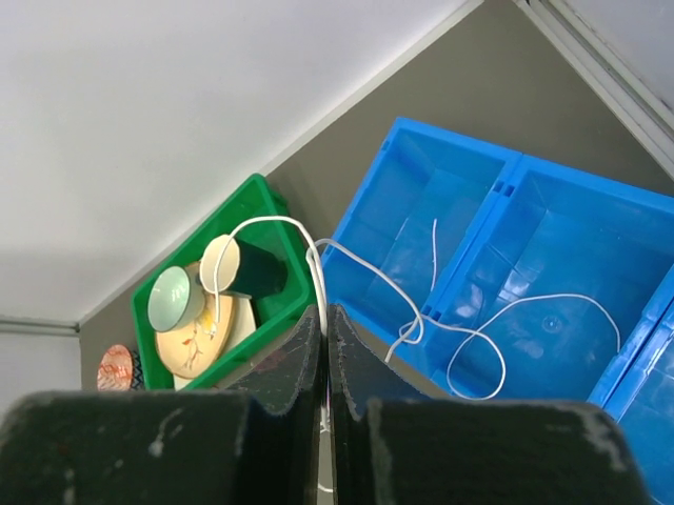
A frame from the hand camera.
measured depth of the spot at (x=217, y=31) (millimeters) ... 532
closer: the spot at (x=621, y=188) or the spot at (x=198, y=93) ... spot at (x=621, y=188)
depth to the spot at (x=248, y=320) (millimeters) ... 651
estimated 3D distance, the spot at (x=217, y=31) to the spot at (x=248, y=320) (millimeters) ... 412
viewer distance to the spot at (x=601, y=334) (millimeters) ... 403
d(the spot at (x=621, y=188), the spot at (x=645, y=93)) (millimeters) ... 222
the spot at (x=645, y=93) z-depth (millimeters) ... 461
